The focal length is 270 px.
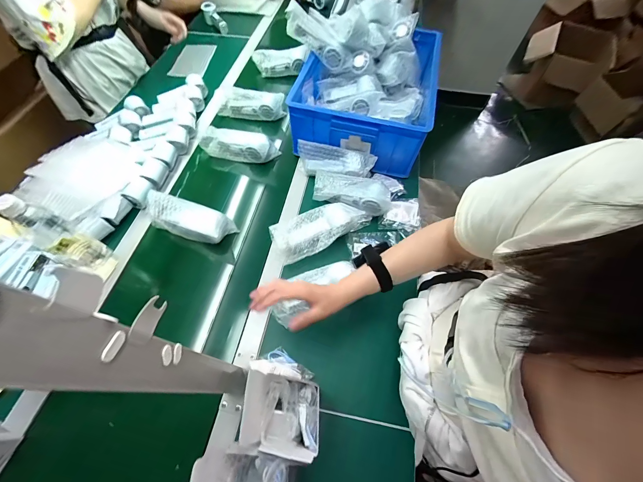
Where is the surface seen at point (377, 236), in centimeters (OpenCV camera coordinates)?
(13.4, -1.1, 64.3)

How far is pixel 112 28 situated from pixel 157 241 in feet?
2.220

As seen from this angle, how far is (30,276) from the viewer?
1.787ft

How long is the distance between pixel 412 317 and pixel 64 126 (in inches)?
49.27

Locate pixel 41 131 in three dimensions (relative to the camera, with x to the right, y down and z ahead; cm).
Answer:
(-92.5, -36.2, 89.1)

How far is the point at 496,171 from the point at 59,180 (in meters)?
2.154

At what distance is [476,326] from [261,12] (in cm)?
149.7

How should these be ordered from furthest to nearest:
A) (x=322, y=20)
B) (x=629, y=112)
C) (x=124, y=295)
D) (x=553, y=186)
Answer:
(x=629, y=112)
(x=322, y=20)
(x=124, y=295)
(x=553, y=186)

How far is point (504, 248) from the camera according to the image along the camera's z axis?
0.239 metres

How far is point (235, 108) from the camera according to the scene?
32.72 inches

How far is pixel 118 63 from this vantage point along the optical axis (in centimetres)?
83.6

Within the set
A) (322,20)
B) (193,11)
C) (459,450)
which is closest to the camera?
(459,450)

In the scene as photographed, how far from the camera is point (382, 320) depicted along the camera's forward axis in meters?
0.582

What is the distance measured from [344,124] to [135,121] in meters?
0.617

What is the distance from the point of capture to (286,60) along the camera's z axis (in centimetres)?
92.7

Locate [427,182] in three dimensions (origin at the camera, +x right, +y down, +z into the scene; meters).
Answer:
(0.475, -0.262, 1.209)

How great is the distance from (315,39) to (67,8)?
58.0 cm

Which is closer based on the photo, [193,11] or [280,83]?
[280,83]

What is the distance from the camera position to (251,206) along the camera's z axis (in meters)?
1.035

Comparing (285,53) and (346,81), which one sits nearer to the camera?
(346,81)

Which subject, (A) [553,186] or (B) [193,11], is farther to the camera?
(B) [193,11]

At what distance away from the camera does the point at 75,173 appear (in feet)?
2.098

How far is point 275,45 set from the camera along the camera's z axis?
1248mm
